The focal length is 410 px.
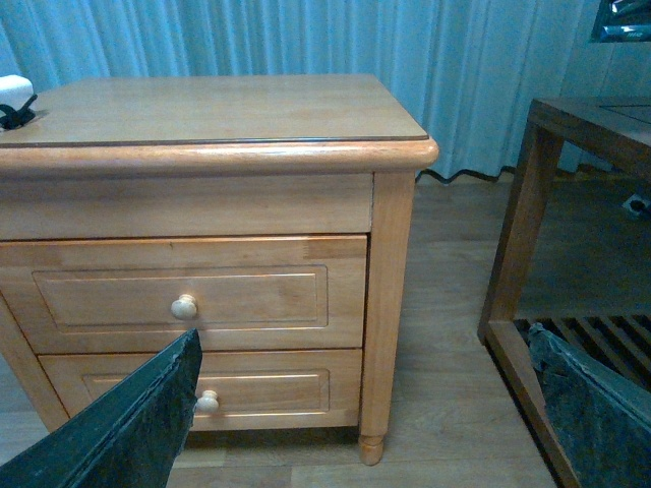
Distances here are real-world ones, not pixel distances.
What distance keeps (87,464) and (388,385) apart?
467mm

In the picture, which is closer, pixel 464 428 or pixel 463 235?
pixel 464 428

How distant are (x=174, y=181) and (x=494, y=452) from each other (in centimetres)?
60.5

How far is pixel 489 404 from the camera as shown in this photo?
695mm

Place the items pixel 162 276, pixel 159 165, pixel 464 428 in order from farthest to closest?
pixel 464 428 > pixel 162 276 > pixel 159 165

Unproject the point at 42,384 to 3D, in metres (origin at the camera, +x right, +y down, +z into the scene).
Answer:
(-0.337, 0.161, 0.476)

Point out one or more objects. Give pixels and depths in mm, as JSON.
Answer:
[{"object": "table", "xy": [600, 121], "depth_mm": 482}]

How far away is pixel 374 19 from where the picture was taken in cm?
126.8

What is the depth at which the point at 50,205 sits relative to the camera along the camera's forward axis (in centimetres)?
35.6

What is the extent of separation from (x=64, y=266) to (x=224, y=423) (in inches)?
10.94

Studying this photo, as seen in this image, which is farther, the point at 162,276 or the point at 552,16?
the point at 552,16

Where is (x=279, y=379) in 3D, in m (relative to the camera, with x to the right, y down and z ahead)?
(-0.056, 0.156, 0.483)

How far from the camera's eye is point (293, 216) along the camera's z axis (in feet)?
1.206

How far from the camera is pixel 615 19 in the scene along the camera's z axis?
342 millimetres

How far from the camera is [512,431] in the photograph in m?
0.650

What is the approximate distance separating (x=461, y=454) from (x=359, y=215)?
46.1cm

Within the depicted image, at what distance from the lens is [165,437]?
0.083m

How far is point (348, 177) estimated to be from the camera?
0.348 metres
